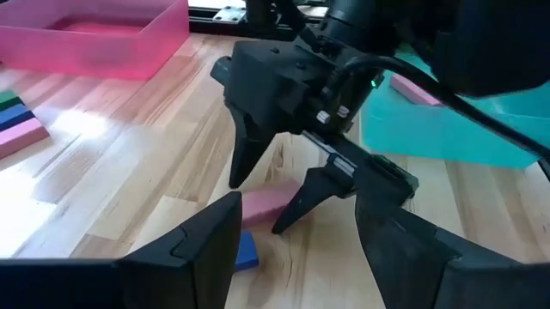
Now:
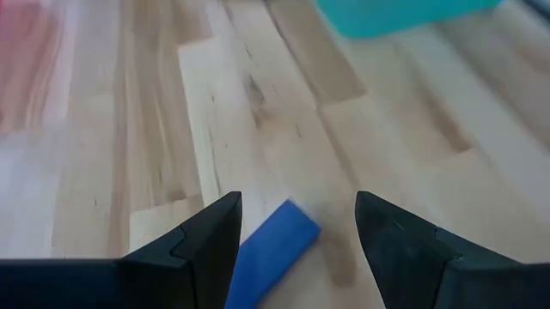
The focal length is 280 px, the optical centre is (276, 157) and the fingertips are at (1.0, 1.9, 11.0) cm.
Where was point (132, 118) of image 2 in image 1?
[198, 141]
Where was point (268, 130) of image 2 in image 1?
[271, 184]
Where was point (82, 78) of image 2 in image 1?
[186, 109]
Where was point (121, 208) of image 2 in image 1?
[160, 190]
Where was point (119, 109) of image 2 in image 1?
[194, 133]
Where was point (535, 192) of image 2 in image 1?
out of view
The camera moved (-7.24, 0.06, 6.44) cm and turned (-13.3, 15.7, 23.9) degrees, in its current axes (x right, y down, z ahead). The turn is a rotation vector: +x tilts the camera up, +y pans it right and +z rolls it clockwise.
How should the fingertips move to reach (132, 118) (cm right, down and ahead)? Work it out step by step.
Same point in image 1: (198, 141)
Lens distortion: small
Without the rotation = (198, 141) rotated by (13.3, -15.7, -23.9) degrees = (90, 126)
Shift in x = 90 − 132 = -42 px
Pixels from centre = 90 − 276 = -186 px
Depth = (focal length × move right − pixels from centre × move ahead) ÷ shift = (280 × (-7.24) − (-186) × 6.44) ÷ (-42) = (-2027.2 − (-1197.84)) ÷ (-42) = -829.36 ÷ (-42) = 19.7 cm
Right of the camera = (x − centre x) × depth ÷ focal length = (132 − 276) × 19.7 ÷ 280 = -10.1 cm
Down from the camera = (y − centre y) × depth ÷ focal length = (118 − 157) × 19.7 ÷ 280 = -2.7 cm
Offset = (right, down, depth) − fingertips = (-10.1, -2.7, 19.7) − (1.0, 1.9, 11.0) = (-11.1, -4.6, 8.7) cm
If I closed now, would that point be between the fingertips? no
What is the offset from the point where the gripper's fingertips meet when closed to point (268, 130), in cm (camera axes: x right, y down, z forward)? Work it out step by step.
Same point in image 1: (271, 184)
Lens distortion: small
Without the rotation = (271, 184) rotated by (13.3, -15.7, -23.9) degrees = (192, 136)
Shift in x = 192 − 268 = -76 px
Pixels from centre = 192 − 276 = -84 px
Depth = (focal length × move right − pixels from centre × move ahead) ÷ shift = (280 × (-7.24) − (-84) × 6.44) ÷ (-76) = (-2027.2 − (-540.96)) ÷ (-76) = -1486.24 ÷ (-76) = 19.6 cm
Right of the camera = (x − centre x) × depth ÷ focal length = (268 − 276) × 19.6 ÷ 280 = -0.6 cm
Down from the camera = (y − centre y) × depth ÷ focal length = (130 − 157) × 19.6 ÷ 280 = -1.9 cm
Offset = (right, down, depth) − fingertips = (-0.6, -1.9, 19.6) − (1.0, 1.9, 11.0) = (-1.6, -3.8, 8.6) cm
If I closed now, would that point be between the fingertips? no
